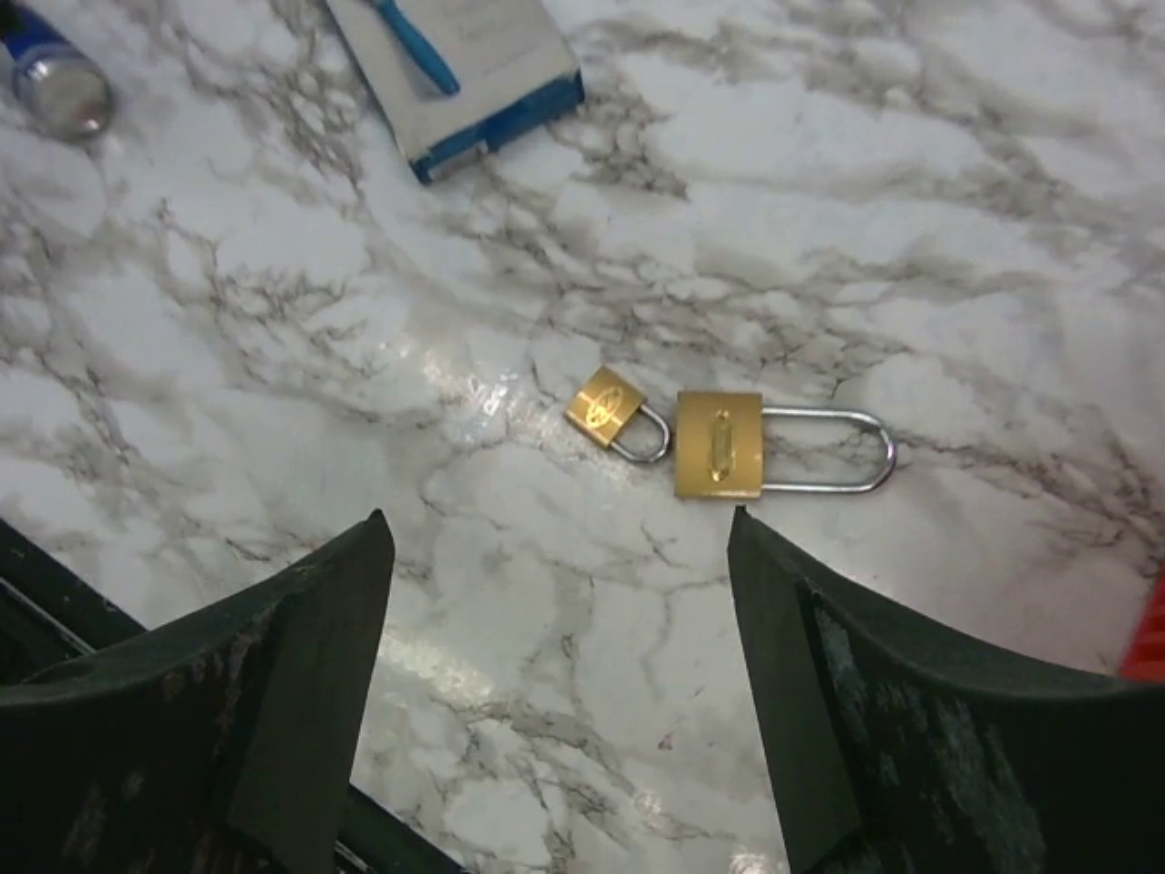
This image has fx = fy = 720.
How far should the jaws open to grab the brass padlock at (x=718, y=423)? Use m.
0.046
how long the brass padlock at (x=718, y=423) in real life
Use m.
0.116
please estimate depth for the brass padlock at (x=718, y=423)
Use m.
0.375
